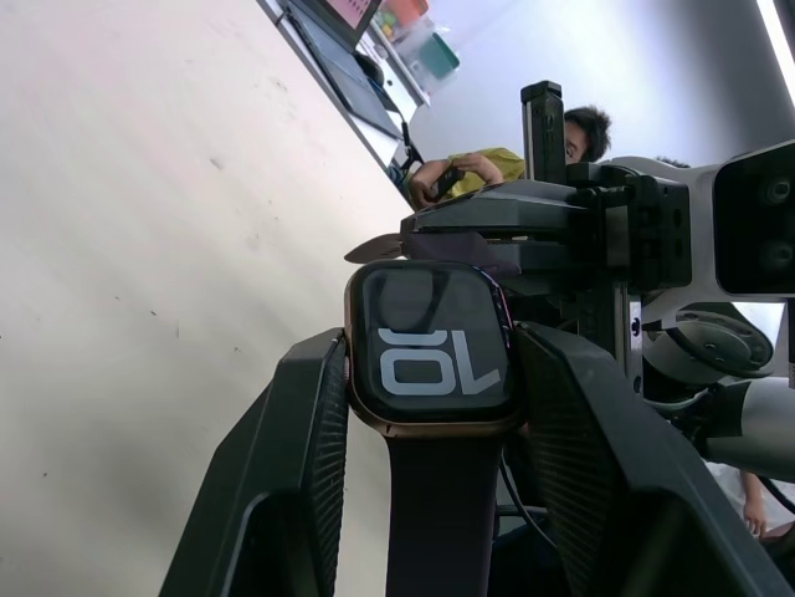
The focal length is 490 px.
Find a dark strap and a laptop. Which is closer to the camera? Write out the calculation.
Dark strap: at (442, 478), depth ≈ 8.7 cm
Laptop: at (329, 25), depth ≈ 90.1 cm
Depths: 8.7 < 90.1
Answer: dark strap
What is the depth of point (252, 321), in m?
0.23
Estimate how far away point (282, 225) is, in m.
0.31
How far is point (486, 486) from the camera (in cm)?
8.8
